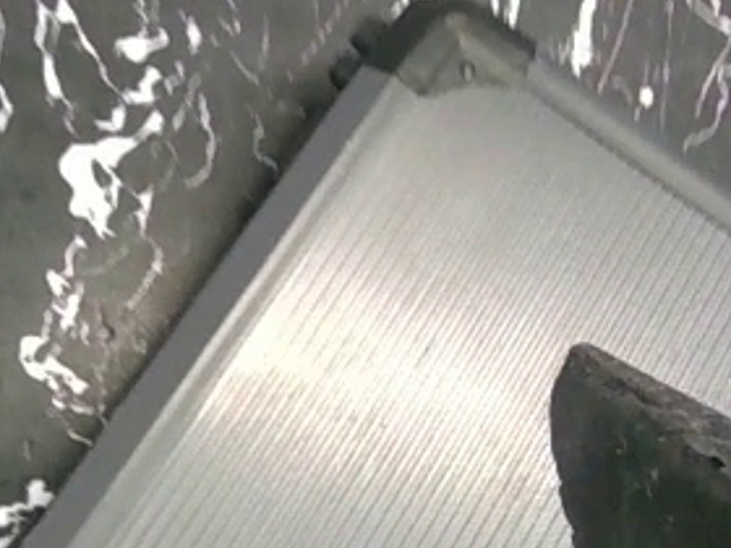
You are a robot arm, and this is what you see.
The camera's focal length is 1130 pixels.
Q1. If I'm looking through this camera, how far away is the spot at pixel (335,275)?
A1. 38.3 cm

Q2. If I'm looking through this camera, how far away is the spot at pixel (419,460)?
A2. 38.1 cm

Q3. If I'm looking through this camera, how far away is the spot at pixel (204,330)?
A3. 36.9 cm

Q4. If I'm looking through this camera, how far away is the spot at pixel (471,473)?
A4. 38.5 cm

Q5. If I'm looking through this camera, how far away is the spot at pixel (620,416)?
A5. 12.6 cm

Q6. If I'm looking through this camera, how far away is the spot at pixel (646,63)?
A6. 54.3 cm

